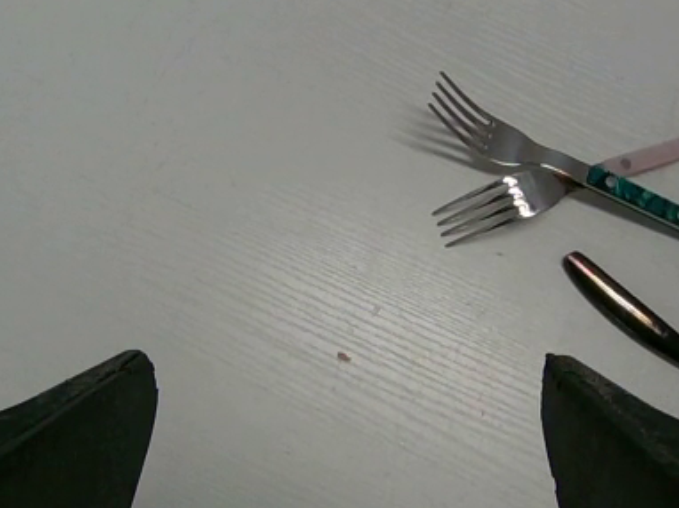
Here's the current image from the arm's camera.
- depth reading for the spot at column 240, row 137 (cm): 38
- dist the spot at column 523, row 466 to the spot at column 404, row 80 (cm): 22
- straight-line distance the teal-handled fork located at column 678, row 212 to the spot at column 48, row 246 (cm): 33
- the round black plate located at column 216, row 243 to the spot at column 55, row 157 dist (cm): round black plate not visible
